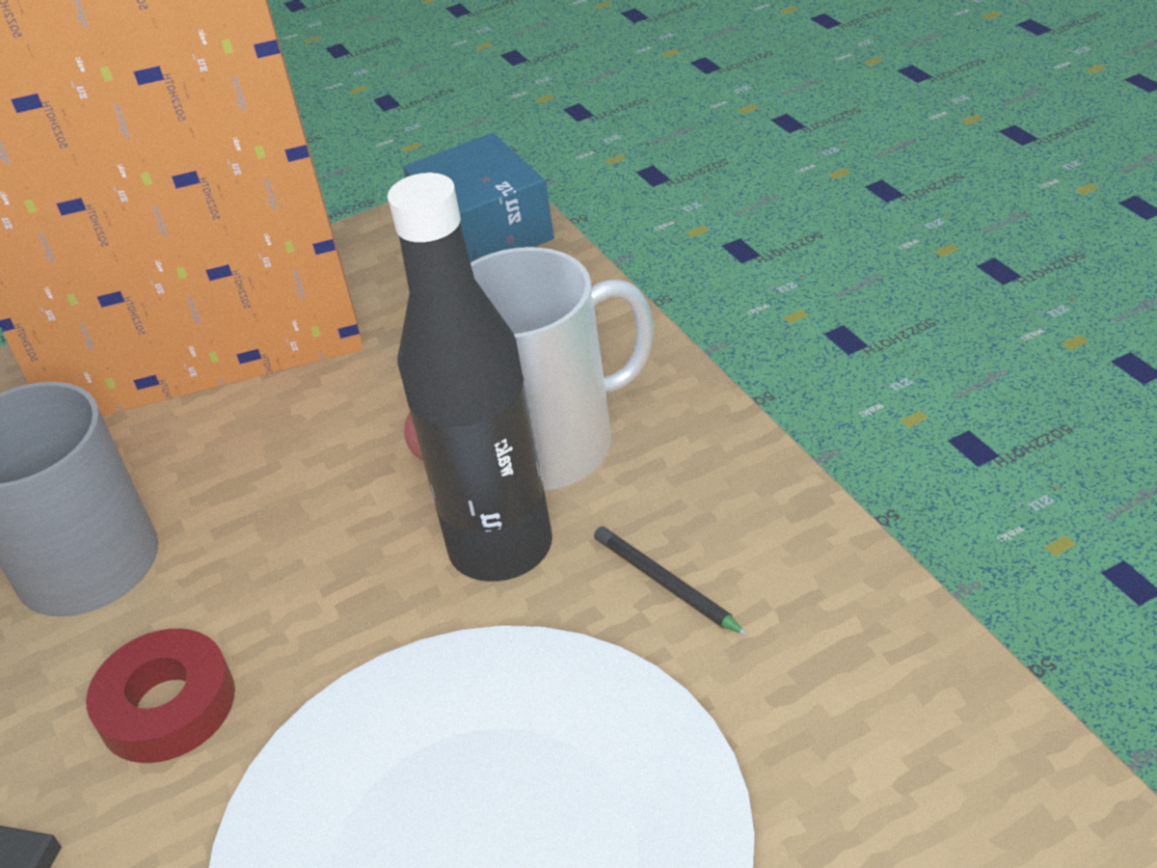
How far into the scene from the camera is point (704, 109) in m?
2.52

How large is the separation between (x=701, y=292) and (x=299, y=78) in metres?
1.14

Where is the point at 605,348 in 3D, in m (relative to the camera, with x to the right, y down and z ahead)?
(0.018, -0.055, 0.890)

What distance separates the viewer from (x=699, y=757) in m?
0.63

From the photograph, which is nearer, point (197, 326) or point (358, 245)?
point (197, 326)

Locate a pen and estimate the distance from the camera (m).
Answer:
[667, 580], 0.726 m

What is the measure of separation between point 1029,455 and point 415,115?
1395mm

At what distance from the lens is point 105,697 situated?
0.70m

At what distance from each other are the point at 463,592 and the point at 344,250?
1.182 feet

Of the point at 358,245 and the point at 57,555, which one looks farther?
the point at 358,245

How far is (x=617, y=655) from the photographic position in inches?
26.76

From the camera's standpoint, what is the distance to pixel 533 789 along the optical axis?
2.118 feet

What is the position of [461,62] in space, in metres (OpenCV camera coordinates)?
(-0.236, -0.750, 2.772)

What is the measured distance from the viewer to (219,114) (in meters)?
0.79

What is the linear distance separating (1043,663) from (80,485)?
3.772 feet

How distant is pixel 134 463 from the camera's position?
2.820 feet

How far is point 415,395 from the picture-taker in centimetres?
67.2

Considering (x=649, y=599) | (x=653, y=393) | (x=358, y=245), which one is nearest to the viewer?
(x=649, y=599)
